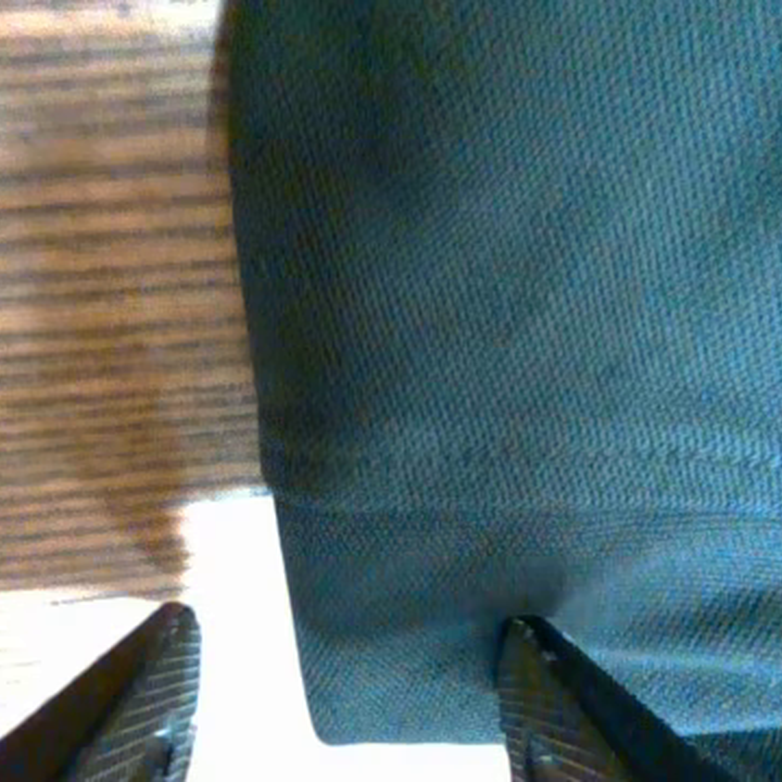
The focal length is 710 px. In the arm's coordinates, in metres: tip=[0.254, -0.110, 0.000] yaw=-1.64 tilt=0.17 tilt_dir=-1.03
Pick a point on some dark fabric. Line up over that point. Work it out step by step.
Dark fabric: pixel (646, 229)
Going straight down, the gripper lands at: (349, 634)
Offset right in the image: about 0.032 m
Offset up in the image: about 0.055 m
Image right, in the arm's axes = (cos(yaw), sin(yaw)) = (cos(-1.64), sin(-1.64)) = (-0.069, -0.998)
Image up, in the arm's axes = (-sin(yaw), cos(yaw)) = (0.998, -0.069)
Move = offset right * image right + offset up * image up = 0.032 * (-0.069, -0.998) + 0.055 * (0.998, -0.069) = (0.053, -0.036) m
New position = tip + move = (0.254, -0.110) + (0.053, -0.036) = (0.307, -0.146) m
Distance to move = sqrt(0.053^2 + (-0.036)^2) = 0.064 m
Lined up before moving (within 0.02 m)? 0.064 >= 0.02, so no
